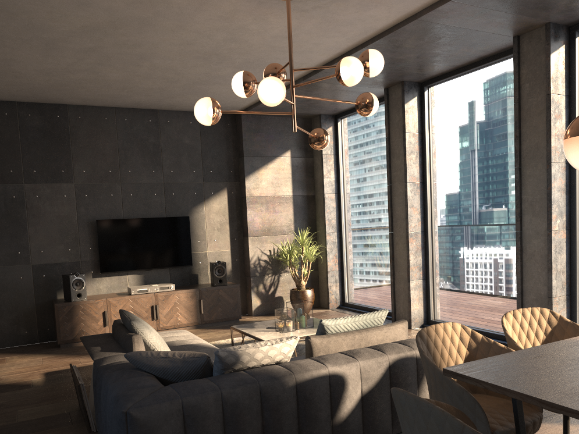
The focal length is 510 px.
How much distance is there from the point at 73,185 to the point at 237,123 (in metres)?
2.52

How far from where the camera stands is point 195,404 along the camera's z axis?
244cm

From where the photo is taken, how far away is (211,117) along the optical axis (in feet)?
11.7

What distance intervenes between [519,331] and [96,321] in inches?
203

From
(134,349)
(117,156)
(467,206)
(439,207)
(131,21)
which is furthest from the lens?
(117,156)

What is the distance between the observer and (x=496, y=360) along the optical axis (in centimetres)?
213

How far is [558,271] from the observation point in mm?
4614

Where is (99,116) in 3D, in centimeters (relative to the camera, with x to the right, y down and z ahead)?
(-252, -132, 700)

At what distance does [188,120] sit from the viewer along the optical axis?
24.8ft

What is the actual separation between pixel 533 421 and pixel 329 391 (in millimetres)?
1045

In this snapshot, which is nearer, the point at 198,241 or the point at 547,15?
the point at 547,15

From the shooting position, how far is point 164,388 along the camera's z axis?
2559 mm

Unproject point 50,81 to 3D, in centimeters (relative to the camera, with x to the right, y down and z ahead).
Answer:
(-262, -147, 580)

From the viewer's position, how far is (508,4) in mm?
4175

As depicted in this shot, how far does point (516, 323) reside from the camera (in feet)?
9.41

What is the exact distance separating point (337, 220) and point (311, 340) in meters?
5.06

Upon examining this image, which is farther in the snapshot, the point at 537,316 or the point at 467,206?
the point at 467,206

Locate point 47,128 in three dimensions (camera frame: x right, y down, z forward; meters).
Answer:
(-3.08, -1.12, 6.70)

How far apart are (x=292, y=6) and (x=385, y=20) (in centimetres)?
87

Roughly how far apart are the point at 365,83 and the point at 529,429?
15.9 feet

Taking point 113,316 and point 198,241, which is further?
point 198,241

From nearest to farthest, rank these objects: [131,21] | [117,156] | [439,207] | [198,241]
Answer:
[131,21] < [439,207] < [117,156] < [198,241]

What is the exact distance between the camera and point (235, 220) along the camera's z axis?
784 cm
